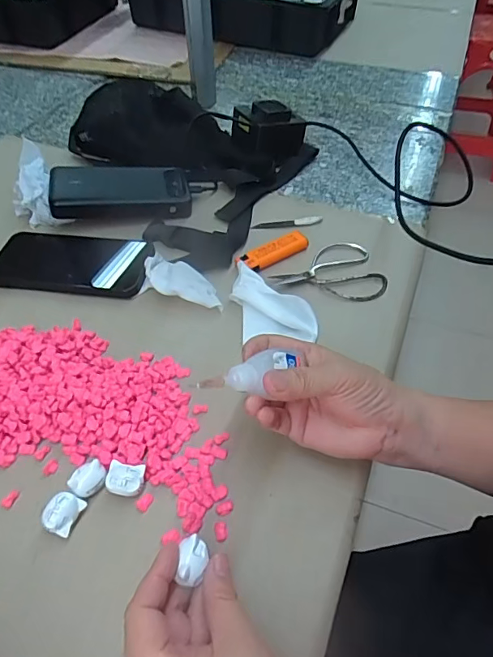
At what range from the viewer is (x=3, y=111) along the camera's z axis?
76.6 centimetres

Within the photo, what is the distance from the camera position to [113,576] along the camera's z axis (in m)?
0.296

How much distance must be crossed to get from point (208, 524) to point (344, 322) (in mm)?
222

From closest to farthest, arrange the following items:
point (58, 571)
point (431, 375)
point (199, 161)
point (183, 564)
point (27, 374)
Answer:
point (183, 564)
point (58, 571)
point (27, 374)
point (199, 161)
point (431, 375)

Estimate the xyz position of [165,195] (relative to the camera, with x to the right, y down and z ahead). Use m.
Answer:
(-0.093, -0.154, 0.532)

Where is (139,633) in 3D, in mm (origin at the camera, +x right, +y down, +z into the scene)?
(-52, 148, 225)

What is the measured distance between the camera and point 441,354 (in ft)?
4.598

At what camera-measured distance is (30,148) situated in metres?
0.564

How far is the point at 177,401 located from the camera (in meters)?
0.375

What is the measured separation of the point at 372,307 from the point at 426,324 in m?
1.050

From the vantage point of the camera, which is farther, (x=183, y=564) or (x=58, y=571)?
(x=58, y=571)

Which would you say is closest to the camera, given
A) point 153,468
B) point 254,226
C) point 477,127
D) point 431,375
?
point 153,468

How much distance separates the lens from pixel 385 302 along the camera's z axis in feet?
1.456

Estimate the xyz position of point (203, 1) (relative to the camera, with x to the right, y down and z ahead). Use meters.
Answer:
(-0.061, -0.472, 0.666)

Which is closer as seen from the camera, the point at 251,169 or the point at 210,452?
the point at 210,452

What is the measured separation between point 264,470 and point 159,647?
0.461ft

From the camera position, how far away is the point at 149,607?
235 mm

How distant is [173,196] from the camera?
1.748ft

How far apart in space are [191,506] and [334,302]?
23.2 centimetres

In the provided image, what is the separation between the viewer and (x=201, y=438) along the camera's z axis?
1.167ft

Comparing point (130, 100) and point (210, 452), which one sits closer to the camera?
point (210, 452)

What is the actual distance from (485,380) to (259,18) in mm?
1137

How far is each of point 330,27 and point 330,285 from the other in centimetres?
73.6
